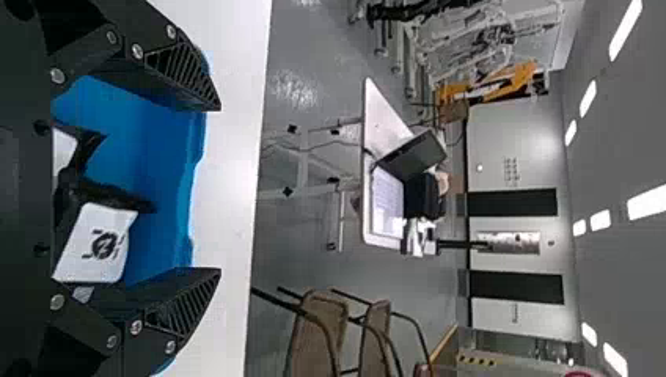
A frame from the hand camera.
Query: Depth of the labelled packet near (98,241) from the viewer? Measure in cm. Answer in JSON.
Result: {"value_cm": 29.3}
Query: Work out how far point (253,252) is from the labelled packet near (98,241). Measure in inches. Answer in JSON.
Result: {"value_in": 55.6}
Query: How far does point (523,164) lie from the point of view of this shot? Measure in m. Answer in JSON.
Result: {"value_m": 7.800}
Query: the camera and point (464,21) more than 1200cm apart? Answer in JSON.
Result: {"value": false}
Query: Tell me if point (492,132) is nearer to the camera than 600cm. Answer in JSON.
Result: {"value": false}
